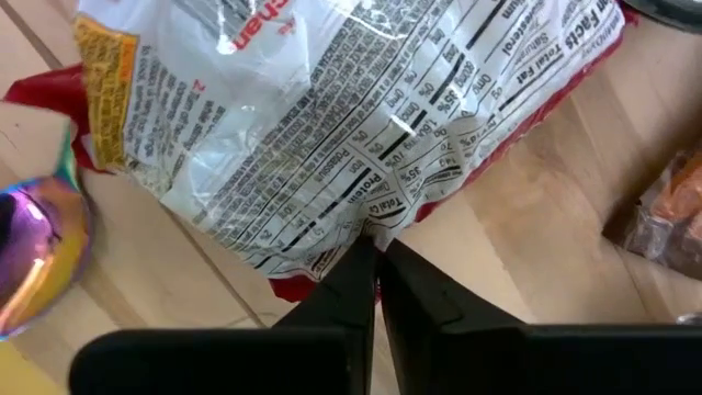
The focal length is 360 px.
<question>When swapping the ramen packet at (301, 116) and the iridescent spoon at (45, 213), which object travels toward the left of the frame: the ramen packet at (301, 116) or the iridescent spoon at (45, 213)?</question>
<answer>the ramen packet</answer>
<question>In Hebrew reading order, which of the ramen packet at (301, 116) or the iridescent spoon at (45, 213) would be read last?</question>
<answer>the iridescent spoon</answer>
